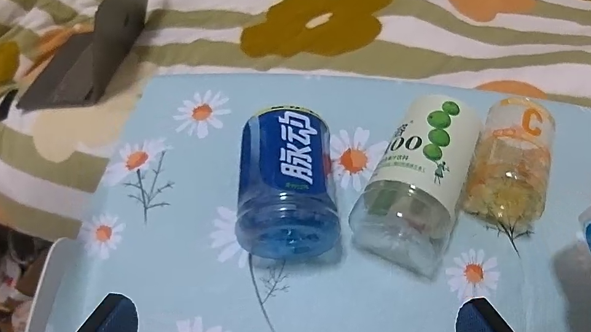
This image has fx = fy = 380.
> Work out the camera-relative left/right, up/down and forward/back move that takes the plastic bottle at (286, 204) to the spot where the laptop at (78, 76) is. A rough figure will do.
left by 0.46 m; up by 0.25 m; forward by 0.46 m
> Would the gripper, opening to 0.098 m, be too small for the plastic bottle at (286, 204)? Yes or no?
no
